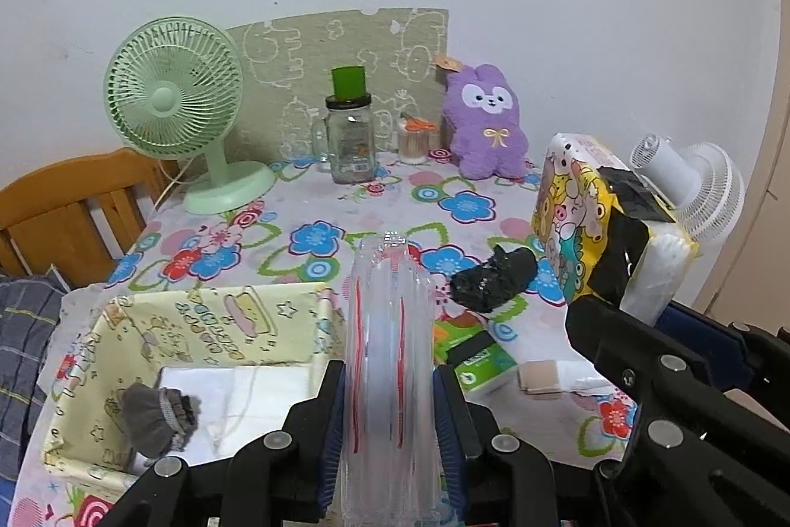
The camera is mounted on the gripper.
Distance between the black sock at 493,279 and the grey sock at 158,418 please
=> Approx. 32.4 centimeters
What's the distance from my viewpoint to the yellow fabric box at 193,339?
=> Approx. 27.1 centimeters
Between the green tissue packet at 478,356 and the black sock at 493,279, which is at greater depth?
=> The black sock
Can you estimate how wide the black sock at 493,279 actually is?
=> Approx. 4.8 centimeters
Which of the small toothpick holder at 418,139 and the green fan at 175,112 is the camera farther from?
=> The small toothpick holder
